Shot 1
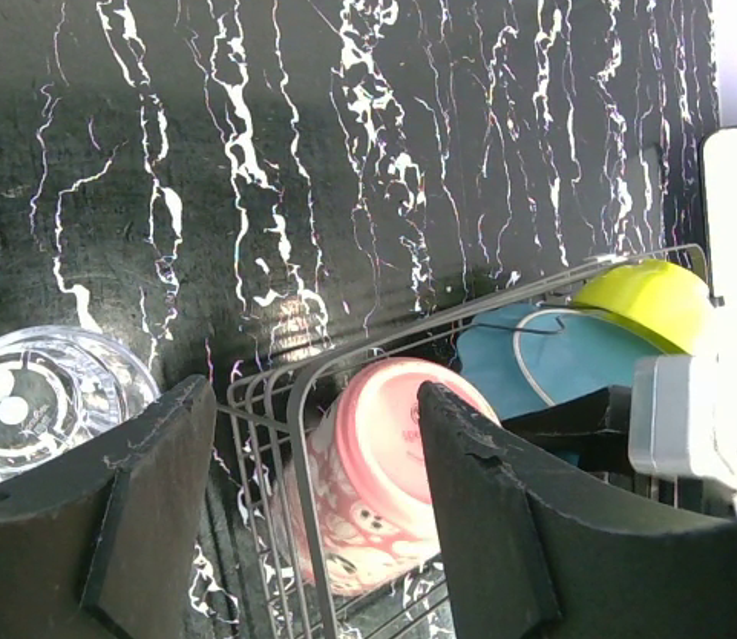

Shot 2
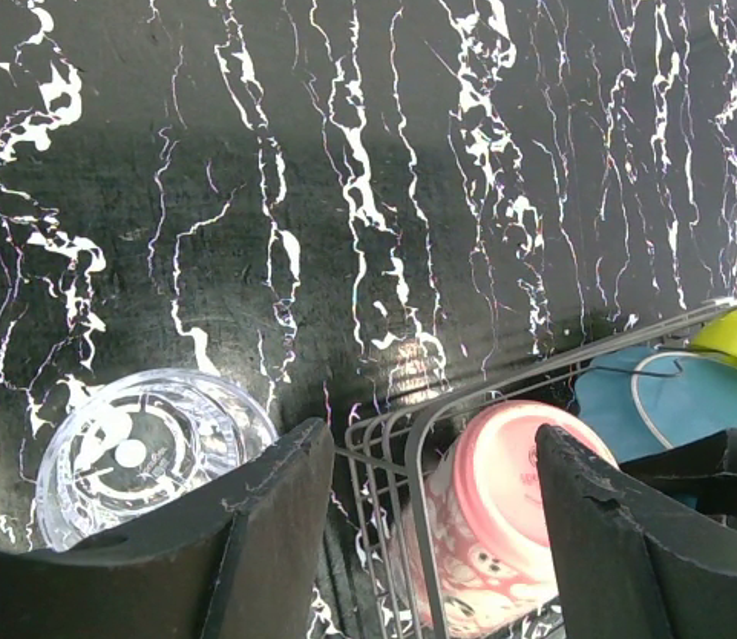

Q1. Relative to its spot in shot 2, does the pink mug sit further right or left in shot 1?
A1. Left.

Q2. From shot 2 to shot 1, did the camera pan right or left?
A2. Right.

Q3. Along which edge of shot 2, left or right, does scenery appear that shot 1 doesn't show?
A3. Left.

